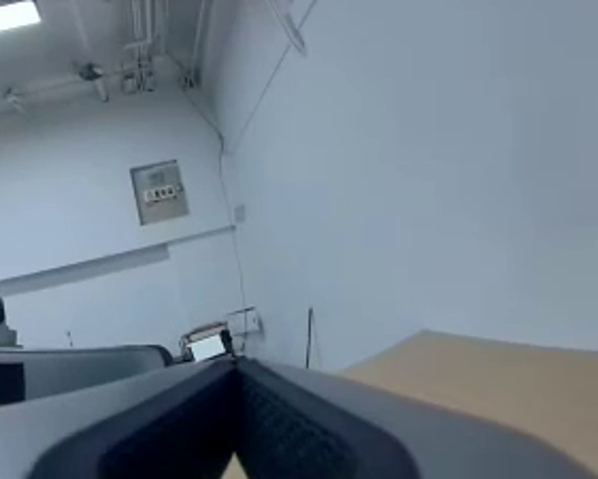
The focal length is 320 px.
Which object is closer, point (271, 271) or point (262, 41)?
point (262, 41)

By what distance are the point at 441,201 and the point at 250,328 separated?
7.316ft

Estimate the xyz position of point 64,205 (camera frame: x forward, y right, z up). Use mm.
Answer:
(2294, -1995, 268)

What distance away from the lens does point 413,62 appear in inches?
34.54

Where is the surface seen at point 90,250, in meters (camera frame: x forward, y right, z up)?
(2.374, -1.755, -0.119)

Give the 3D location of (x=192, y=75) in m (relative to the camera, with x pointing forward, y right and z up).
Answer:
(2.600, -0.933, 1.503)

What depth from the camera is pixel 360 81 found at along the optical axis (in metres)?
1.09

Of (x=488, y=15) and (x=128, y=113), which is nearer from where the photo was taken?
(x=488, y=15)

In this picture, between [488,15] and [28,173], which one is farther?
[28,173]

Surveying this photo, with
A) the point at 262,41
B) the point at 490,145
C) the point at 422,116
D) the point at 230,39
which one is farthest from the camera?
the point at 230,39

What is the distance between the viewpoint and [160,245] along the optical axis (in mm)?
2632

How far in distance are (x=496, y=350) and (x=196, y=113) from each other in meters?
2.81

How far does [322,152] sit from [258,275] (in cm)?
154.7

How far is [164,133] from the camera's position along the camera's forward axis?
2623 mm

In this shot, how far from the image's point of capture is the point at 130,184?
2.51m

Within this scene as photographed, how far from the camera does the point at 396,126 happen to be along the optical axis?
103.1 cm

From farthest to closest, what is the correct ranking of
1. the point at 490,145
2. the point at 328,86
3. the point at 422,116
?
the point at 328,86
the point at 422,116
the point at 490,145

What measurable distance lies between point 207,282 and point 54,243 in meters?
1.40

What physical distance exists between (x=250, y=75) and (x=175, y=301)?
1.95m

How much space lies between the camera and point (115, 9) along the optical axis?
1772mm

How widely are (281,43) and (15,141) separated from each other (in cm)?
254.7

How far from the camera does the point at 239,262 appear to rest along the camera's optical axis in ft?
9.37

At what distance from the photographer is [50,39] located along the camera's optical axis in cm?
173.6
